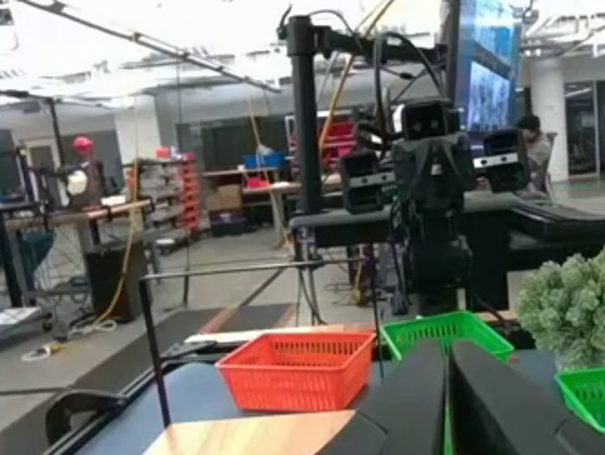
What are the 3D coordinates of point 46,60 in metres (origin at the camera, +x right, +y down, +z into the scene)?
(-1.784, -1.169, 4.534)

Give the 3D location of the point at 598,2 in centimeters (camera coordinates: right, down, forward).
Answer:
(187.9, -143.5, 356.9)

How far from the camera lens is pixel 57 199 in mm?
4068

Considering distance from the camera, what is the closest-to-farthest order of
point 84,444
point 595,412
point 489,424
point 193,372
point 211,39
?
point 489,424 < point 595,412 < point 84,444 < point 193,372 < point 211,39

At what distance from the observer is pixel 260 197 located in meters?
4.411

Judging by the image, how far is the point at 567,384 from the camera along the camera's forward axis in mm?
467

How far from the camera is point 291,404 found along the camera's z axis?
1.932ft

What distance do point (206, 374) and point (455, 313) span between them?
30.1 centimetres

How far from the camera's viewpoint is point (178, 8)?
4.270m

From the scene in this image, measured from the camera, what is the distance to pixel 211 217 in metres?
4.424

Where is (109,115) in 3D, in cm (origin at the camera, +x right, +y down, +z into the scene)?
(-134.9, -79.0, 449.5)

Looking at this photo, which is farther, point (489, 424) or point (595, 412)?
point (595, 412)

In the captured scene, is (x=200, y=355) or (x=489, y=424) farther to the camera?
(x=200, y=355)

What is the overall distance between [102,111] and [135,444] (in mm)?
4250

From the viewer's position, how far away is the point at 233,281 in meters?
3.819

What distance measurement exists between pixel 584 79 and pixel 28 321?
12.097ft

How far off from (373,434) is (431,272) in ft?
2.135

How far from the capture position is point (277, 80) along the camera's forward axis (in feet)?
14.069

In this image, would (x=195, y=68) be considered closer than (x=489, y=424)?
No

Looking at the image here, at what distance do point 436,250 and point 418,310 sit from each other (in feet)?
0.264

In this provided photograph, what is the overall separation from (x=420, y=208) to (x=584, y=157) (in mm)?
3491

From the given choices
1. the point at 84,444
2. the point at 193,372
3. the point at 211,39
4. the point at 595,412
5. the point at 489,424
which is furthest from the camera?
the point at 211,39

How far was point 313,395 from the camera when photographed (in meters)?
0.575
